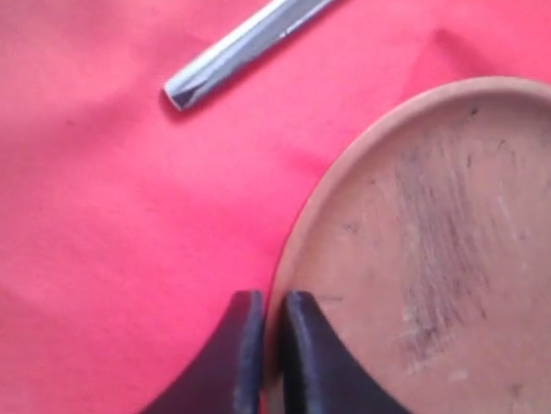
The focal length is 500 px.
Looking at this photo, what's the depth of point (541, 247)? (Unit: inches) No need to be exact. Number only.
6
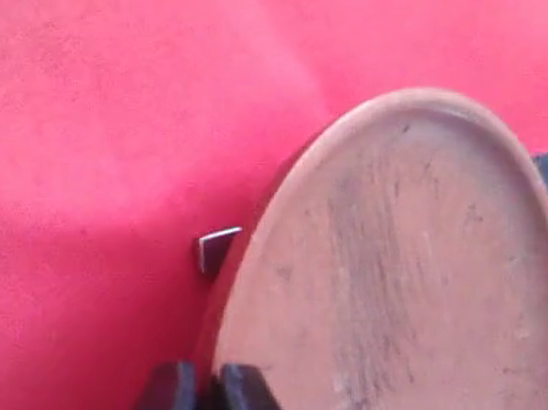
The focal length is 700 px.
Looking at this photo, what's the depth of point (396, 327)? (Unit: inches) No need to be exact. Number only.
6
